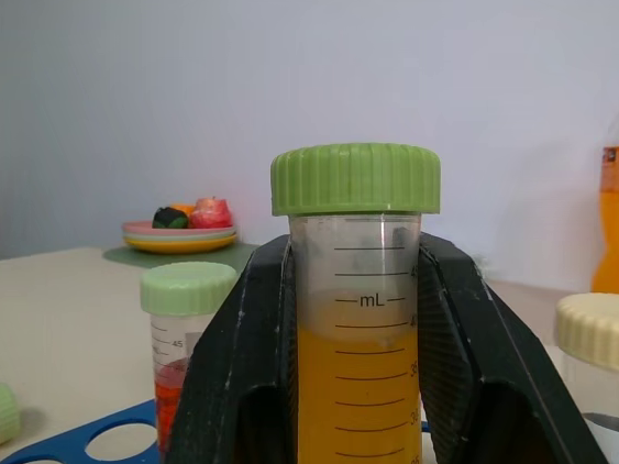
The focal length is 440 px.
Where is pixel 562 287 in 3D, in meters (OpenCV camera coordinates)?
(0.314, 0.069, 0.536)

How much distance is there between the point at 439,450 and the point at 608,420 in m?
0.082

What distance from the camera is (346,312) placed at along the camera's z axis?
0.085 meters

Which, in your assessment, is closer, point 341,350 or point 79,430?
point 341,350

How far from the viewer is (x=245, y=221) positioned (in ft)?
2.676

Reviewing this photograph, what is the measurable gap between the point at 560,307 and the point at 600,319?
0.012m

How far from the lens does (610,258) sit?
1.412 ft

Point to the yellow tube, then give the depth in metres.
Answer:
[357,334], 0.085 metres

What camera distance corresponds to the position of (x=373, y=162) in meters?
0.079

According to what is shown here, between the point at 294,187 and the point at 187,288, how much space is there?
85 mm

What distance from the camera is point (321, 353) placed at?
0.288ft

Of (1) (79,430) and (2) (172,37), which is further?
(2) (172,37)

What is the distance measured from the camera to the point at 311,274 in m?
0.088

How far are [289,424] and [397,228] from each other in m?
0.041

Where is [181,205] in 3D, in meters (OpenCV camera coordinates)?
(-0.242, -0.052, 0.822)

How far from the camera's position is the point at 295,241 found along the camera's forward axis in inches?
3.61

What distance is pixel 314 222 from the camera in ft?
0.281

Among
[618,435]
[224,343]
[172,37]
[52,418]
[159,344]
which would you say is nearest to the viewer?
[224,343]
